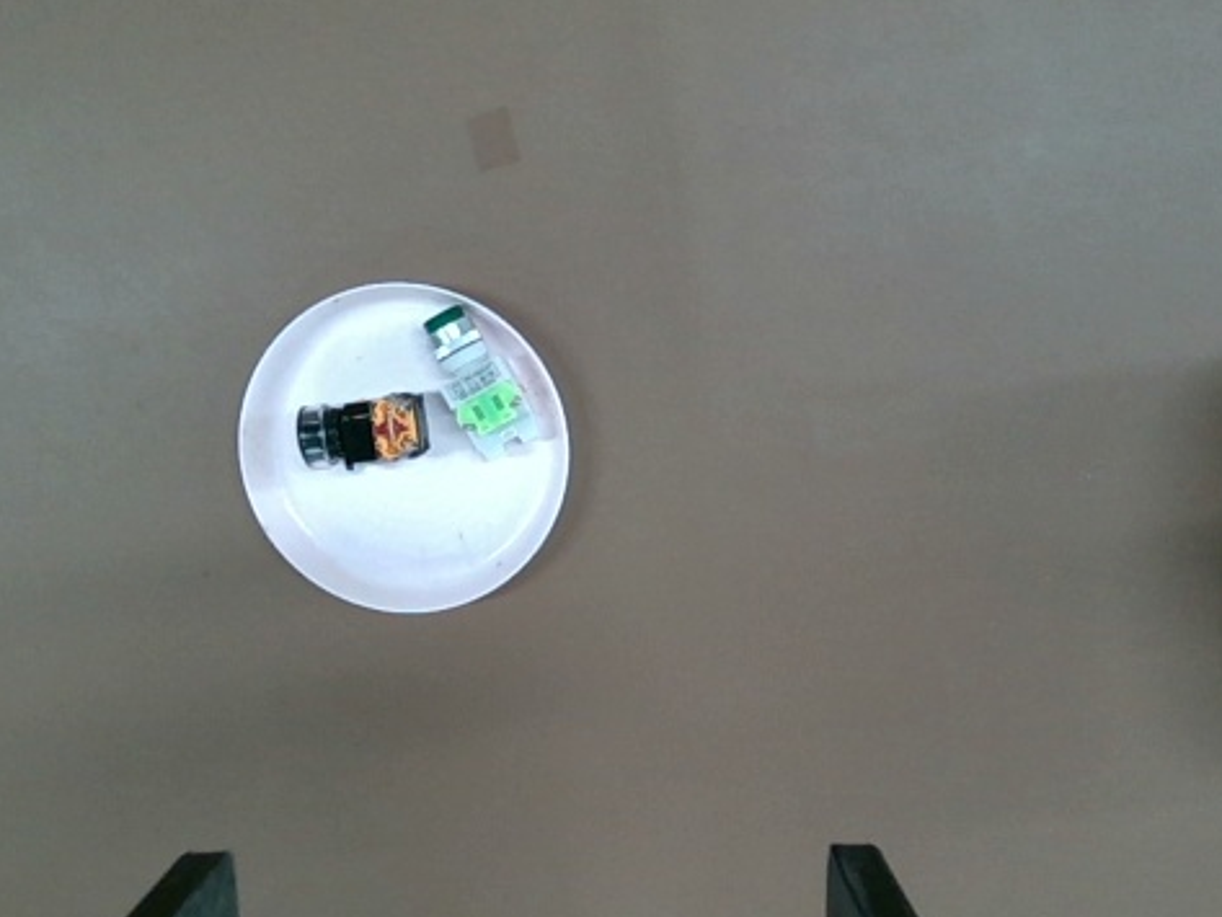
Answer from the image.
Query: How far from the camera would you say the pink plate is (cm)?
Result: 58.2
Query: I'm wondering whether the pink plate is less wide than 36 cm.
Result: Yes.
